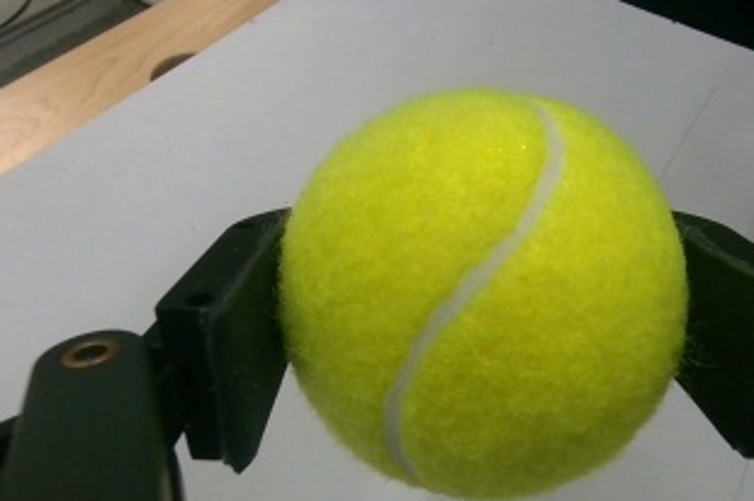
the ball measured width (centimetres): 6.7
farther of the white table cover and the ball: white table cover
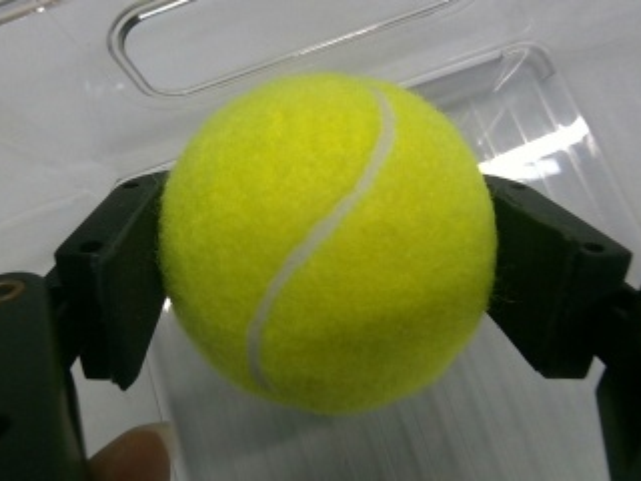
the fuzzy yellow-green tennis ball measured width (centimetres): 6.8
